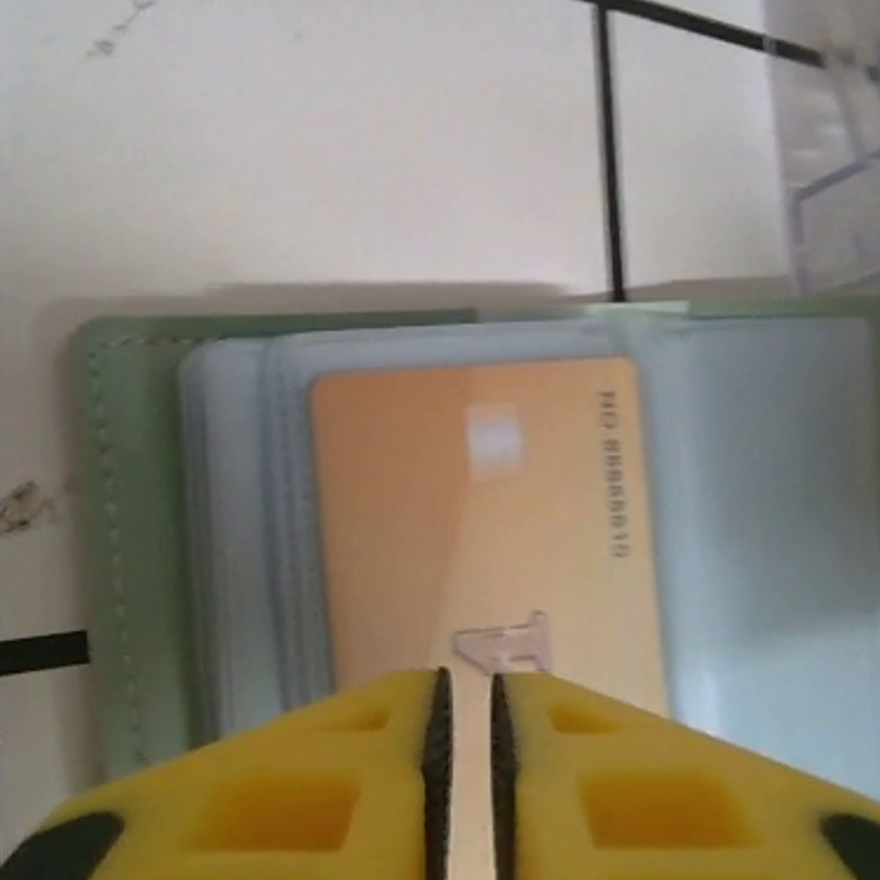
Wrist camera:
Q1. To make the centring error on the open card holder at (116, 512) worse, should the camera be rotated left or right?
A. left
B. right
A1. B

Q2. Would rotating the camera to the right push the open card holder at (116, 512) further from the centre of view?
A. yes
B. no
A2. A

